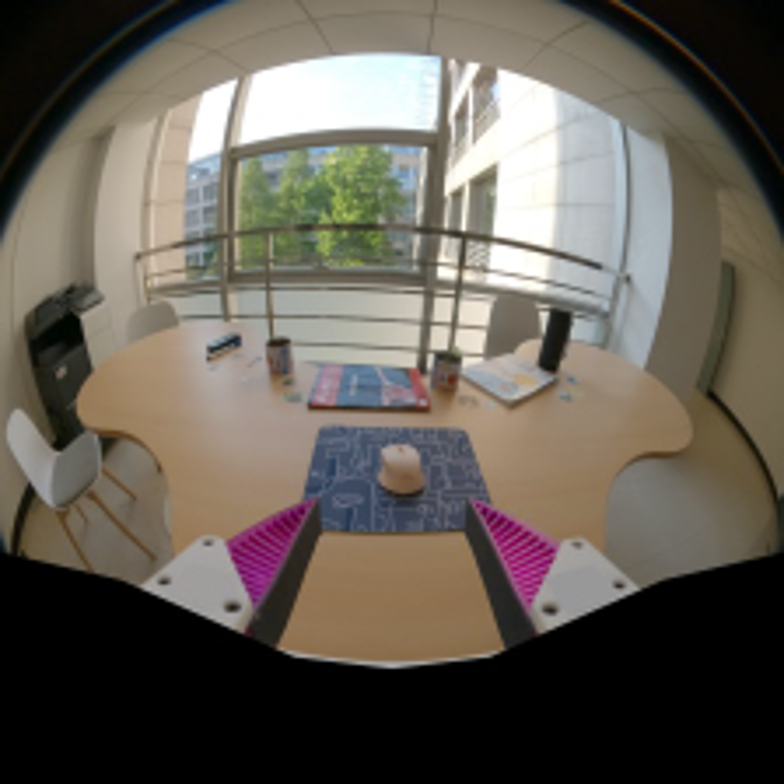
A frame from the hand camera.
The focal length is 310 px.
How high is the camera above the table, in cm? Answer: 38.8
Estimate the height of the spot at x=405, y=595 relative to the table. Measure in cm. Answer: 0.0
